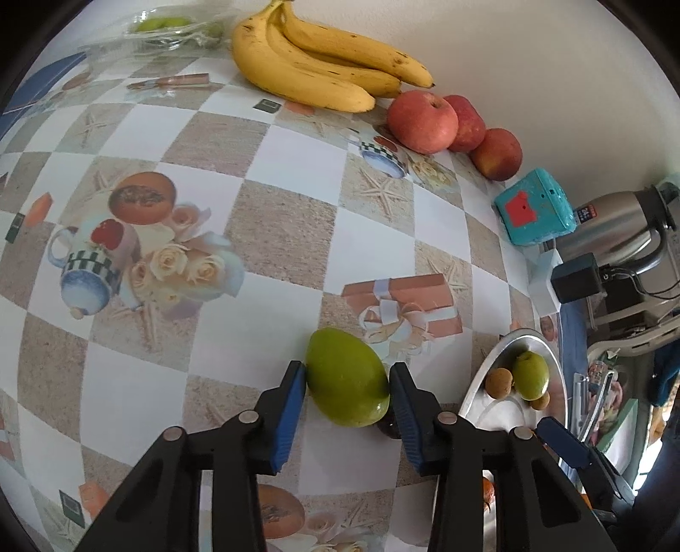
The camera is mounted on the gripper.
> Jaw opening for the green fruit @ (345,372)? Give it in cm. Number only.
3.7
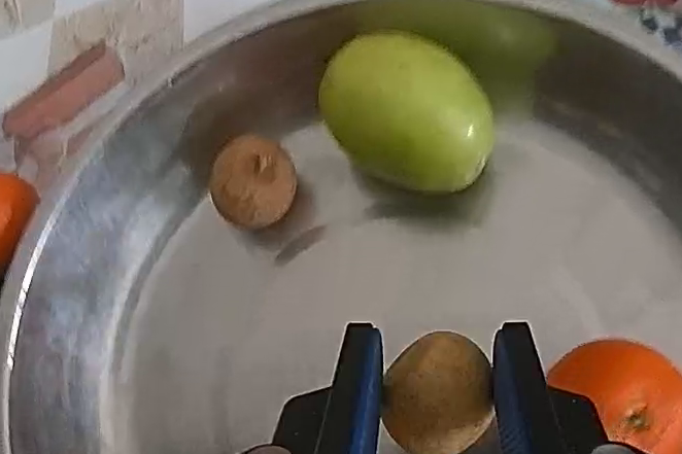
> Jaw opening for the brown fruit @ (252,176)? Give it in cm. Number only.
2.5
